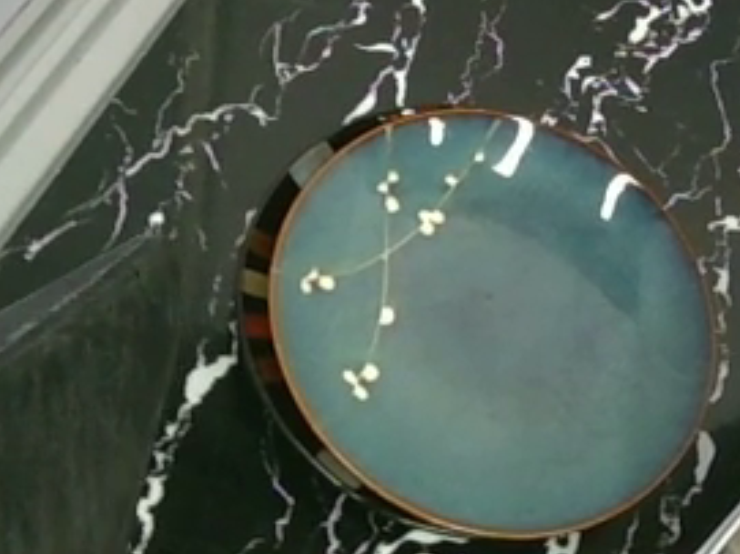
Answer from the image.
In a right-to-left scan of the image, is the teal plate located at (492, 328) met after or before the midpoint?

Before.

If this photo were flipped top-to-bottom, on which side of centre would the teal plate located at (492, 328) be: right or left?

Right.

